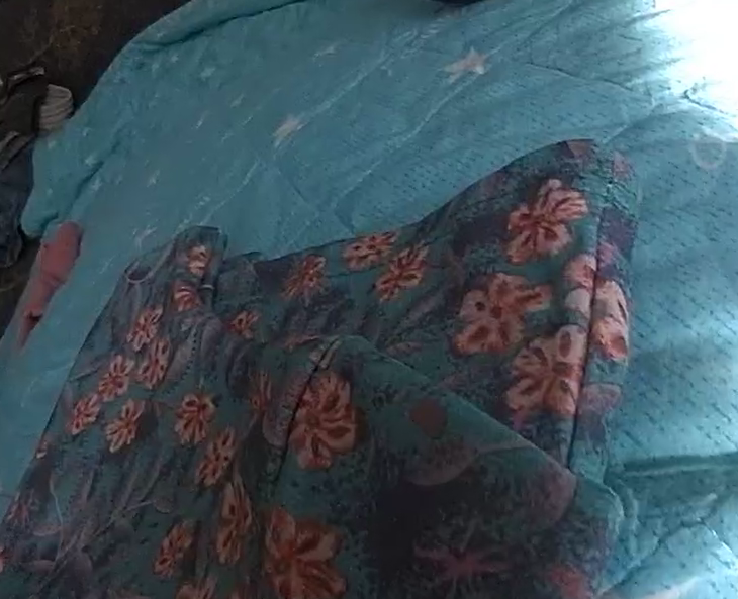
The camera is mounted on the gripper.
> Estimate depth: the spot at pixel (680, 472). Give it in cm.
9.6 cm.
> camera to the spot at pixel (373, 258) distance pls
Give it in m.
0.161 m.
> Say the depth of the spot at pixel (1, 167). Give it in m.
1.222 m.
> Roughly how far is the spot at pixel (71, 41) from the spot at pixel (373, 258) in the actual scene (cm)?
136.7 cm.
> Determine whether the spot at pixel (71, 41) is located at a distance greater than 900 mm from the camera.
Yes.
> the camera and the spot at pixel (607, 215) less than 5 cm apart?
No.
